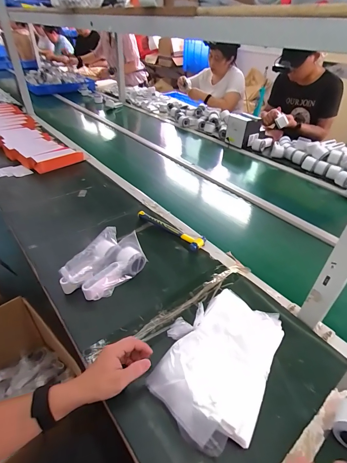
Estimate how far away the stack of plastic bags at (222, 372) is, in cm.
48.6
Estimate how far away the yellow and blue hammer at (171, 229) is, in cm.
81.5
